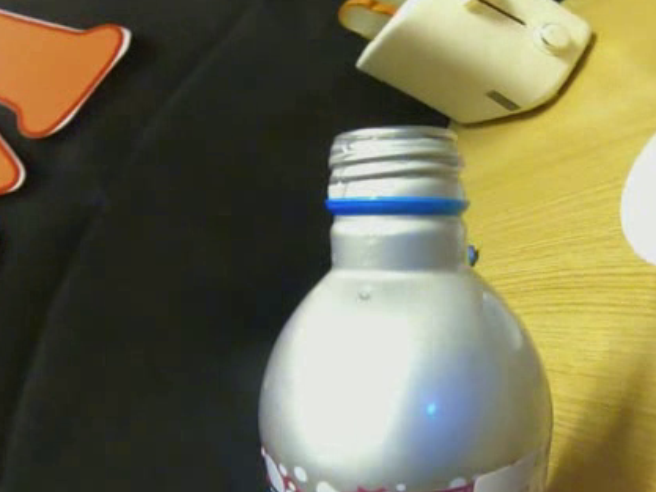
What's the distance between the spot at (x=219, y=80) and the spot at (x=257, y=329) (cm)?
approx 26.5 cm
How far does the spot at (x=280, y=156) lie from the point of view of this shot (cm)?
Looks like 46.3 cm.
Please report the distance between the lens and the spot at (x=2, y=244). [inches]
About 14.1 in from the camera.
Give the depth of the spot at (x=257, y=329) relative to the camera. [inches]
Somewhere near 17.3 in.
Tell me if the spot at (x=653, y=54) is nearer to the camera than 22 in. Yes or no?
yes
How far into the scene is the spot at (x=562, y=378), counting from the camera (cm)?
I'd estimate 19.8 cm.
